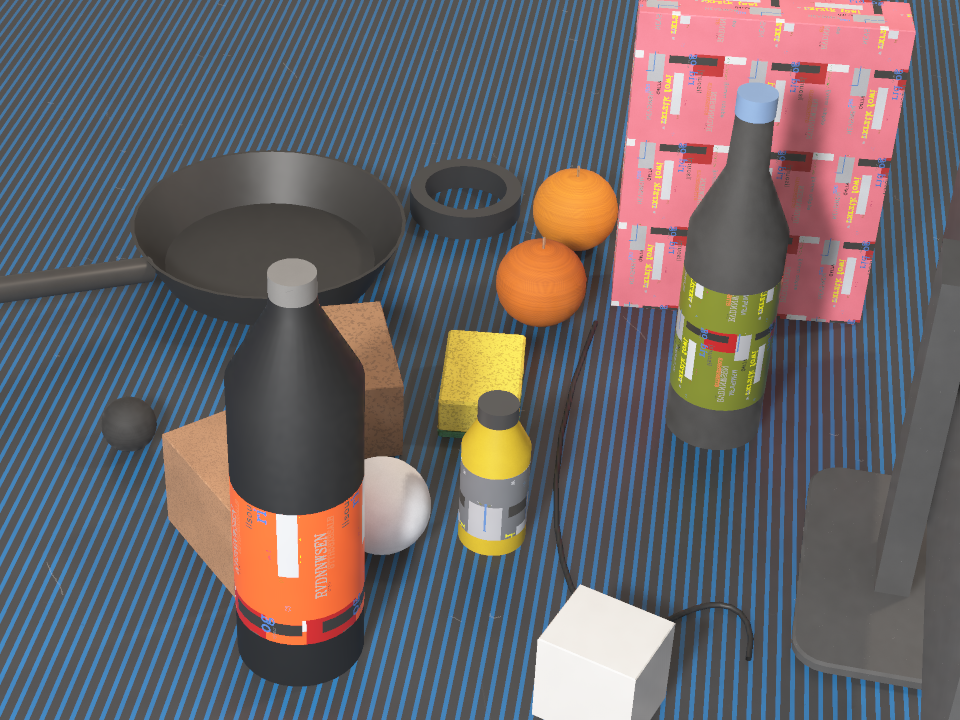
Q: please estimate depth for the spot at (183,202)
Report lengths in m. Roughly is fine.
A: 1.8
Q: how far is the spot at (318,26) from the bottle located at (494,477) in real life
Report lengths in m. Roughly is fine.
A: 0.9
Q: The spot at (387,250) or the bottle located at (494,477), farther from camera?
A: spot at (387,250)
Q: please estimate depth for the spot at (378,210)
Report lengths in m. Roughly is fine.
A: 1.7
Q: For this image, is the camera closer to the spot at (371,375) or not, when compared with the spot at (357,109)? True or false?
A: True
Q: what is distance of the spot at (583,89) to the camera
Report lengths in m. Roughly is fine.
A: 2.0
